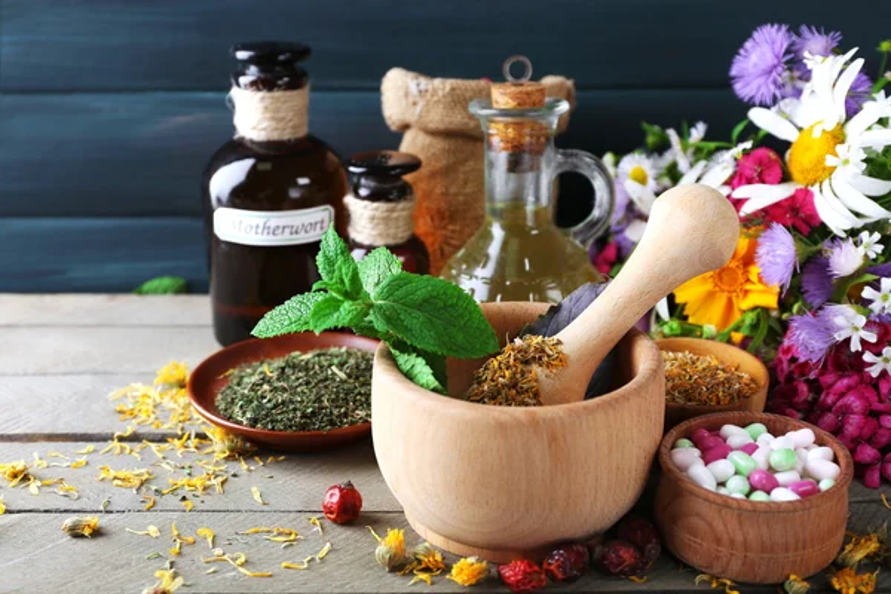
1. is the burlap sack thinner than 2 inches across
no
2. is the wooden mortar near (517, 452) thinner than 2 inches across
no
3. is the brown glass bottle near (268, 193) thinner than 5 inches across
yes
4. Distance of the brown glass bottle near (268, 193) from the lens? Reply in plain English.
In this image, the depth of the brown glass bottle near (268, 193) is roughly 30.9 inches.
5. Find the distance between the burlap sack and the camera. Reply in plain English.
In camera coordinates, the burlap sack has a depth of 32.8 inches.
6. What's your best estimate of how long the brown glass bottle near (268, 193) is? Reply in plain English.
The real-world length of the brown glass bottle near (268, 193) comes to approximately 5.7 inches.
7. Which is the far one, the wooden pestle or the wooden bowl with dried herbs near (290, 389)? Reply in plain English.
Between the wooden pestle and the wooden bowl with dried herbs near (290, 389), the greater distance from the camera belongs to the wooden bowl with dried herbs.
